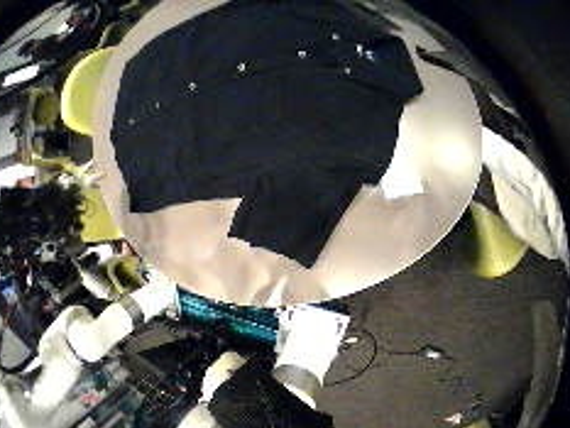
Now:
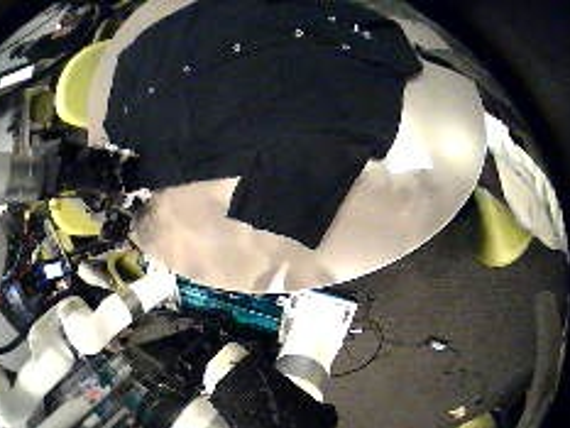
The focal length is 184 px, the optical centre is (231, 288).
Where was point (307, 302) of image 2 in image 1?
[303, 314]
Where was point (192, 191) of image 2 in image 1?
[194, 210]
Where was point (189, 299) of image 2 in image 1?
[189, 308]
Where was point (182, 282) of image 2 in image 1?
[182, 292]
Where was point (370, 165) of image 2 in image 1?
[367, 186]
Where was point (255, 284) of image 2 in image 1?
[254, 298]
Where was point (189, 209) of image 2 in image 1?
[191, 227]
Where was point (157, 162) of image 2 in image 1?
[160, 181]
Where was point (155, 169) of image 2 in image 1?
[157, 189]
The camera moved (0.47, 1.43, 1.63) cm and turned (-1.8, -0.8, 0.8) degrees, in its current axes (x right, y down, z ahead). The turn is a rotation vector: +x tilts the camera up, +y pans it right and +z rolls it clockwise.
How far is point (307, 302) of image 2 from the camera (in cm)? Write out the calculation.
Match in image 1: (303, 314)
Lens distortion: small
Without the rotation = (303, 314) rotated by (1.8, 0.8, -0.8) degrees = (306, 307)
Parallax in y = 307 - 302 = 5 px, too small to triangulate
Depth by eye ≈ 34.5 cm
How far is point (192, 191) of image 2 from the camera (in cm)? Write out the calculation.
Match in image 1: (194, 210)
Lens distortion: too large to triangulate
Depth by eye ≈ 30.5 cm
